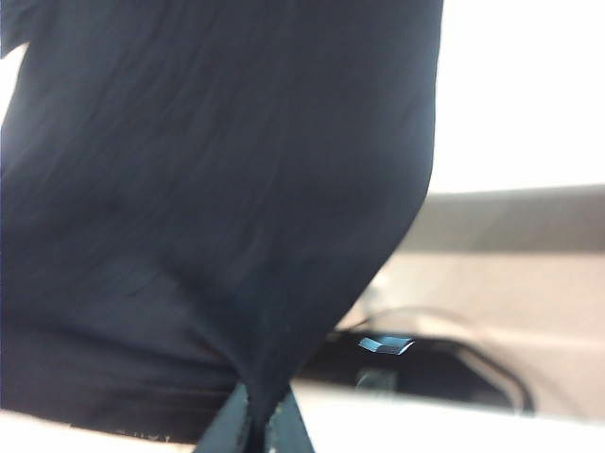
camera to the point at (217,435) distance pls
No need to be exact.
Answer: 8 cm
